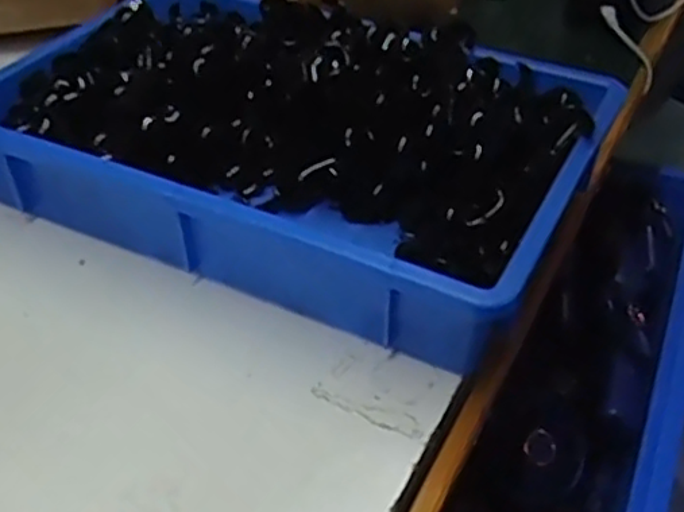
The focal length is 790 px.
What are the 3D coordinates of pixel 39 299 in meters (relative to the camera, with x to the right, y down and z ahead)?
(-0.208, 0.031, 0.547)

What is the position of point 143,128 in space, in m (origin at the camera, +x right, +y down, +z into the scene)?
(-0.149, -0.096, 0.604)

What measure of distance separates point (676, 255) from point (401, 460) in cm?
63.5

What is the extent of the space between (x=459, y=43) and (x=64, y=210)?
0.337m

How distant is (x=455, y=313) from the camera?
17.27 inches

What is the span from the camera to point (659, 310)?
2.735ft

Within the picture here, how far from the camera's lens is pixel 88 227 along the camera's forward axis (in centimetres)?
58.3

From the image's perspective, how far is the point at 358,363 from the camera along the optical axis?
49.0 centimetres

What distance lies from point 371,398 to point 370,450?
0.039m

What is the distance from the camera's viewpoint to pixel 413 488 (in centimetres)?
42.8

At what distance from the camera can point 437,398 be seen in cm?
46.4

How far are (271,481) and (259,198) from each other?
0.257 meters

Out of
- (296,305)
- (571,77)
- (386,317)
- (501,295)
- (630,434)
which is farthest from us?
(630,434)

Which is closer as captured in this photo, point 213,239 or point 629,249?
point 213,239

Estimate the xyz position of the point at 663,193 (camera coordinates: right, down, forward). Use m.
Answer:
(0.406, -0.079, 0.994)

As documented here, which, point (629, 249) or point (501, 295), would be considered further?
point (629, 249)

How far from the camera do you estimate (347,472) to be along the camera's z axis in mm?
429

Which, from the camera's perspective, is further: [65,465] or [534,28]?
[534,28]

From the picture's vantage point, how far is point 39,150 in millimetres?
544

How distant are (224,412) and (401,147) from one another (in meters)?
0.237

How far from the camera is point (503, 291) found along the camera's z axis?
42.9 centimetres

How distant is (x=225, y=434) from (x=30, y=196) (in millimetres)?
258

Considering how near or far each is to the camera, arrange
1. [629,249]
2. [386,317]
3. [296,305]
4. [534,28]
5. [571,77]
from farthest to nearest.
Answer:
[534,28] → [629,249] → [571,77] → [296,305] → [386,317]
